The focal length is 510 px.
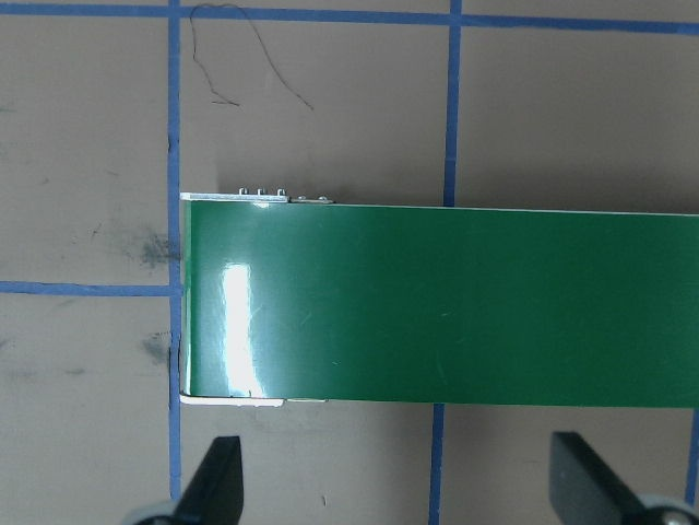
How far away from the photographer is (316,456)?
466mm

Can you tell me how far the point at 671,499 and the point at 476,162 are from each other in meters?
0.366

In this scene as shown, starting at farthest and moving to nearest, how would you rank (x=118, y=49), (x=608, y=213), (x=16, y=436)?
(x=16, y=436) → (x=118, y=49) → (x=608, y=213)

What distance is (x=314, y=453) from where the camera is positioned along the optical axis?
18.34 inches

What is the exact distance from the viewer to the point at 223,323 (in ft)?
1.263

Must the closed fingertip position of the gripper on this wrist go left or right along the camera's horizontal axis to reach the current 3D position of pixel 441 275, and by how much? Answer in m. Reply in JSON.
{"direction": "right", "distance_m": 0.055}

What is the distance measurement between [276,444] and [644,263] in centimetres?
34.7

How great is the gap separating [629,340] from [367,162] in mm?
256

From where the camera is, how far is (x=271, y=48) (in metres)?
0.435

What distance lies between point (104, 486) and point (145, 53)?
39.3 cm

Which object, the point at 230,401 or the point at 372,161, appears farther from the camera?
the point at 372,161

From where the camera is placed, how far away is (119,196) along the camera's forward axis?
445 mm

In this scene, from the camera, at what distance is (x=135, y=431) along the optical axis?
1.519ft

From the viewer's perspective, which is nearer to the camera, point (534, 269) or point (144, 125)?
point (534, 269)

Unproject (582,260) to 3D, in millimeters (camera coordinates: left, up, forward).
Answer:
(-175, 1, 387)

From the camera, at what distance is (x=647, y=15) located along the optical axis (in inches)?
17.15

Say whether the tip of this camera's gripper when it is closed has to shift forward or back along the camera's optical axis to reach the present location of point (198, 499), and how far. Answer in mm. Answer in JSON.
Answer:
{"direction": "back", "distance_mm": 48}

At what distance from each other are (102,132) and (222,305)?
197 mm

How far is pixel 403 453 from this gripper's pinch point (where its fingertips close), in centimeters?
33.0

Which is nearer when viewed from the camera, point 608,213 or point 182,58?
point 608,213

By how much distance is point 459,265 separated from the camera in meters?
0.385

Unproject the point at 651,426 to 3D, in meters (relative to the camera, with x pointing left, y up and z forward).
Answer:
(-0.275, -0.152, 0.466)

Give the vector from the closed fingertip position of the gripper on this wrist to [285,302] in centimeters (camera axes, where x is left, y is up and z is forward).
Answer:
(6.4, 2.7, 22.5)

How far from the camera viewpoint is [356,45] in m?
0.436

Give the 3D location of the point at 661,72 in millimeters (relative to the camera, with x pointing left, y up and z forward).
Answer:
(-268, 165, 440)

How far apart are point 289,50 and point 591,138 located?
10.79 inches

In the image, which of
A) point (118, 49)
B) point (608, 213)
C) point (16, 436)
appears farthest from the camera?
point (16, 436)
